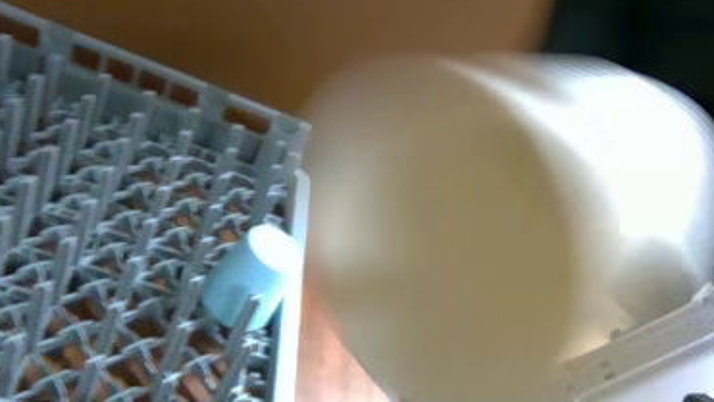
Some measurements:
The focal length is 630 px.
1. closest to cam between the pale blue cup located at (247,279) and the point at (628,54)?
point at (628,54)
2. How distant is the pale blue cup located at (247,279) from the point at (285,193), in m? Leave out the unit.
0.204
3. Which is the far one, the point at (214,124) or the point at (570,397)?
point at (214,124)
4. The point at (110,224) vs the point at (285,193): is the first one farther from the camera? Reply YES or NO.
NO
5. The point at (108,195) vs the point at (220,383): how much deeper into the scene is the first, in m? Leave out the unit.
0.125
